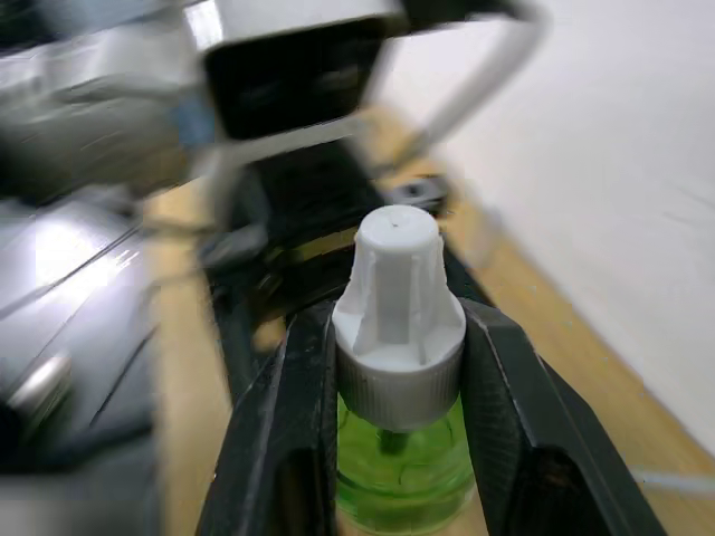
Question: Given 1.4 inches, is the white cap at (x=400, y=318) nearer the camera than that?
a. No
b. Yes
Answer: a.

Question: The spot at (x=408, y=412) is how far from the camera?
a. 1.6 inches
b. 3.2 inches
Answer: b.

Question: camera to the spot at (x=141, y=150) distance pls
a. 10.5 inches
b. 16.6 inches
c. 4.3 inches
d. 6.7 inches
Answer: d.

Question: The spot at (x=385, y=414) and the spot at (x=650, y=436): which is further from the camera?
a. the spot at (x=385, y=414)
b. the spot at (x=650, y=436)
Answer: b.

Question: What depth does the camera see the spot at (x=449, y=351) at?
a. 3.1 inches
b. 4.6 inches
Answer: a.

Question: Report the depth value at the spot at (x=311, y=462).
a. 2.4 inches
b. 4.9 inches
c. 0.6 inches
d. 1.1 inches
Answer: a.

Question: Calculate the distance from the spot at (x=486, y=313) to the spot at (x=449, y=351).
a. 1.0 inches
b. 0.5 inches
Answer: b.

